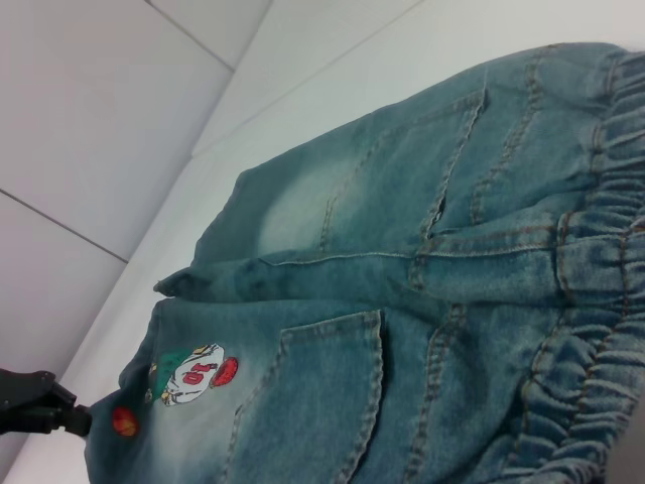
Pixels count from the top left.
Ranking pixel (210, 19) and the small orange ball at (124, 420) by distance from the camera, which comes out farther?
pixel (210, 19)

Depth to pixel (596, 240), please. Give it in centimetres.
23.3

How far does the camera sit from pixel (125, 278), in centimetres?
87.9

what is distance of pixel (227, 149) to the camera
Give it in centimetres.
82.9

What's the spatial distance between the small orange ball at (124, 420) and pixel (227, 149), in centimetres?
43.7

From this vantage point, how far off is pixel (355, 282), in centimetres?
34.9

